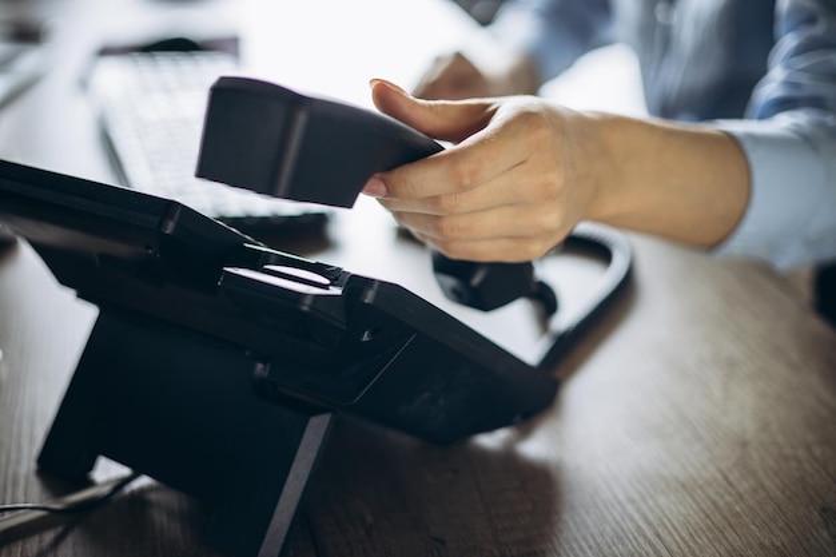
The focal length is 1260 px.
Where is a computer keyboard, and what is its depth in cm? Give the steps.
Location: (172, 136)
Edge pixels: (100, 56), (271, 230)
Span in pixels = √((271 − 100)² + (230 − 56)²) = 244 px
Real span ≈ 20.0 cm
Depth = focal length × real span / span in pixels = 1260 × 20.0 / 244 = 103.3 cm
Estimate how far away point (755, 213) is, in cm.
88.0
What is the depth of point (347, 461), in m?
0.74
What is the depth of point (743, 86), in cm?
114.6
